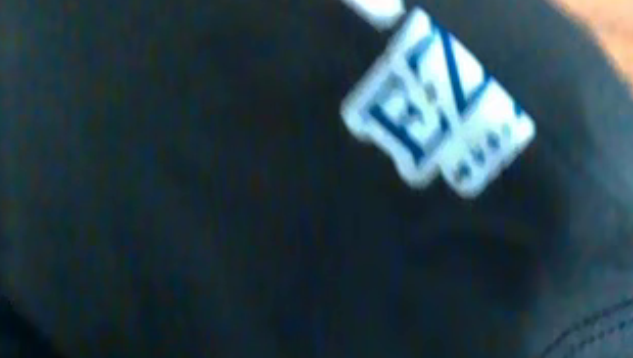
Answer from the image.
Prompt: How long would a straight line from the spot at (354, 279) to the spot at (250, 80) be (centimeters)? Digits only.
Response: 3.6

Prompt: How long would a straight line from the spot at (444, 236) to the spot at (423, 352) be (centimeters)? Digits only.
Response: 2.0

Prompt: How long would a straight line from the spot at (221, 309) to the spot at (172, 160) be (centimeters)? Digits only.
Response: 2.5

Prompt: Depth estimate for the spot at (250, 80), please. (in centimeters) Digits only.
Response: 10.7

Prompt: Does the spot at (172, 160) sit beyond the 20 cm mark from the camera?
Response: nope

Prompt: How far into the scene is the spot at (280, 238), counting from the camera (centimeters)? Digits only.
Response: 10.8

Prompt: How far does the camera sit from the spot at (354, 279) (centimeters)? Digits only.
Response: 10.9

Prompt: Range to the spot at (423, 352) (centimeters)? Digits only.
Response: 11.0

